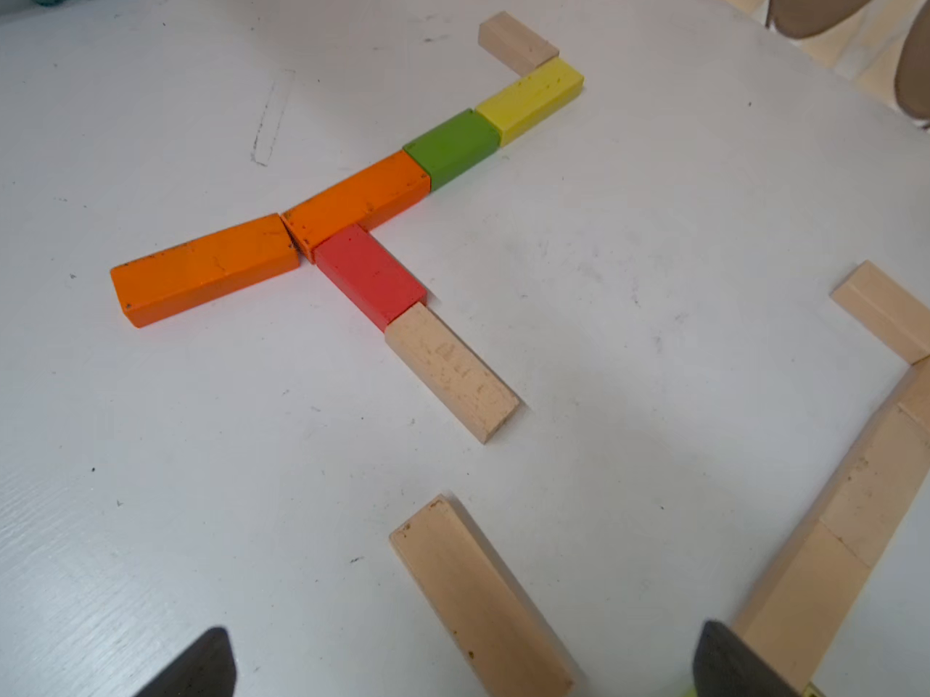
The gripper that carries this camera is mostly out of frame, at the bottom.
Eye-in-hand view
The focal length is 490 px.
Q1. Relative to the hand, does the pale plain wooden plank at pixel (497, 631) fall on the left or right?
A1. Right

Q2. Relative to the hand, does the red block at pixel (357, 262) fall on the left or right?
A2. Left

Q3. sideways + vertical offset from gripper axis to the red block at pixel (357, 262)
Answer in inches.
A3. Left by 2.2 in / up by 0.8 in

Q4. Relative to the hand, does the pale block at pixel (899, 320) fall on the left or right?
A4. Right

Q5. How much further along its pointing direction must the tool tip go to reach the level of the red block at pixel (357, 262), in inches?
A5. 8.3 in

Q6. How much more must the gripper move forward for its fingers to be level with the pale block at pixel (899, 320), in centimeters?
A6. 22.2 cm

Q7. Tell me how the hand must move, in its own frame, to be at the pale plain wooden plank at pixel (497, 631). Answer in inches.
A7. Right by 0.7 in / down by 3.5 in / forward by 3.0 in

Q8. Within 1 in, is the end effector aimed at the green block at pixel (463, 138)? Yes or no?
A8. No

